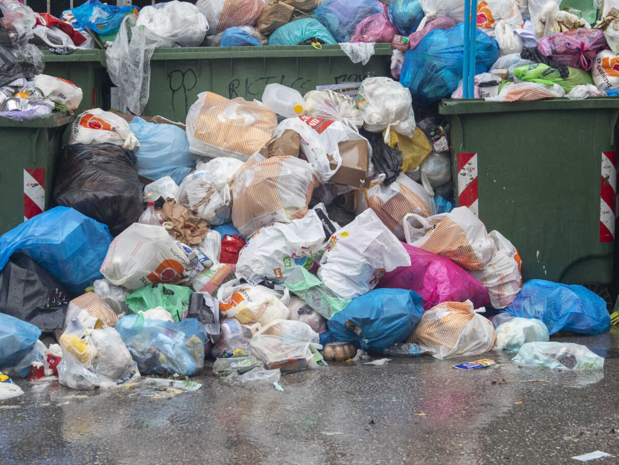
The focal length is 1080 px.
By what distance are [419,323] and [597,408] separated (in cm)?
96

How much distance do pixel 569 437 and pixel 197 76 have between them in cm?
295

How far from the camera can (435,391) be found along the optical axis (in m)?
4.29

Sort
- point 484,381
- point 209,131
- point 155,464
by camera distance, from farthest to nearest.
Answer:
point 209,131
point 484,381
point 155,464

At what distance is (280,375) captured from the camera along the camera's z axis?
447 centimetres

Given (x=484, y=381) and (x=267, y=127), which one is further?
(x=267, y=127)

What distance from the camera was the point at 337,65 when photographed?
19.1 ft

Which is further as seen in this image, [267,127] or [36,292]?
[267,127]

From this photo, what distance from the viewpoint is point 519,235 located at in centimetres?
527

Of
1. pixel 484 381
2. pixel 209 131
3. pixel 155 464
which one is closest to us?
pixel 155 464

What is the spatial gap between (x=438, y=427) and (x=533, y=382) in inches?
27.4

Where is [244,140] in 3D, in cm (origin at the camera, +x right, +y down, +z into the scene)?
(-33, -46, 541)

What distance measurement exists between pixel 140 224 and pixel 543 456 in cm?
213

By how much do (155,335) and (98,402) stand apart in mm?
400

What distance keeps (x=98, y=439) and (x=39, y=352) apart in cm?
82

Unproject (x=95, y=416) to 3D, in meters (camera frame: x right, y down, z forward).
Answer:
(-0.78, 0.67, 3.99)

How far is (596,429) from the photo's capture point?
3.86m

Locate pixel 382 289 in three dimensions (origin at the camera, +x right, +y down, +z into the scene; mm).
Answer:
(322, 250, 4828)

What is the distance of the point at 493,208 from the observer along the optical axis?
526 centimetres

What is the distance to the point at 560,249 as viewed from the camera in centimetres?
528

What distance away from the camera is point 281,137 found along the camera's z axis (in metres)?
5.27

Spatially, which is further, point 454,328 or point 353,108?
point 353,108

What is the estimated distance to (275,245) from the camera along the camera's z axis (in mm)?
4848
